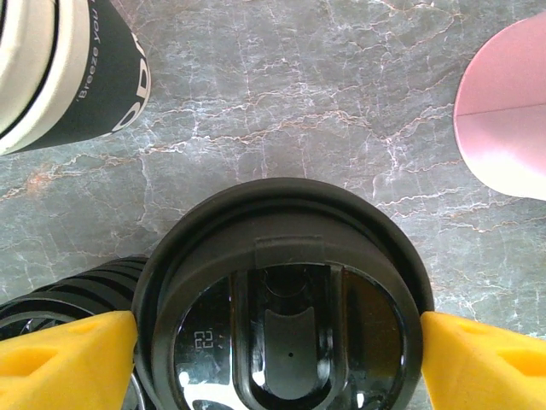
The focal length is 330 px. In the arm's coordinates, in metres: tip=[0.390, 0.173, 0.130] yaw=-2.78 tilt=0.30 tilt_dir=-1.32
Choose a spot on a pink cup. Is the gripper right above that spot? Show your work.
Pink cup: at (508, 128)
Spot straight below the gripper: (277, 327)
Offset right in the image ≈ 0.113 m
Offset up in the image ≈ 0.060 m
Image right, in the arm's axes = (cos(yaw), sin(yaw)) = (cos(-2.78), sin(-2.78)) = (-0.935, -0.354)
Image up, in the arm's axes = (-sin(yaw), cos(yaw)) = (0.354, -0.935)
Move = offset right * image right + offset up * image up = 0.113 * (-0.935, -0.354) + 0.060 * (0.354, -0.935) = (-0.084, -0.096) m
Goal = tip + move = (0.390, 0.173) + (-0.084, -0.096) = (0.306, 0.077) m
Length of the move = sqrt((-0.084)^2 + (-0.096)^2) = 0.128 m
Lined up (within 0.02 m)? 0.128 >= 0.02, so no
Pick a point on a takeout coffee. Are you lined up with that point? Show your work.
Takeout coffee: at (286, 248)
Spot straight below the gripper: (277, 327)
Offset right in the image ≈ 0.001 m
Offset up in the image ≈ 0.028 m
Image right, in the arm's axes = (cos(yaw), sin(yaw)) = (cos(-2.78), sin(-2.78)) = (-0.935, -0.354)
Image up, in the arm's axes = (-sin(yaw), cos(yaw)) = (0.354, -0.935)
Move = offset right * image right + offset up * image up = 0.001 * (-0.935, -0.354) + 0.028 * (0.354, -0.935) = (0.009, -0.027) m
Goal = tip + move = (0.390, 0.173) + (0.009, -0.027) = (0.399, 0.146) m
Length of the move = sqrt(0.009^2 + (-0.027)^2) = 0.028 m
Lined up (within 0.02 m)? 0.028 >= 0.02, so no
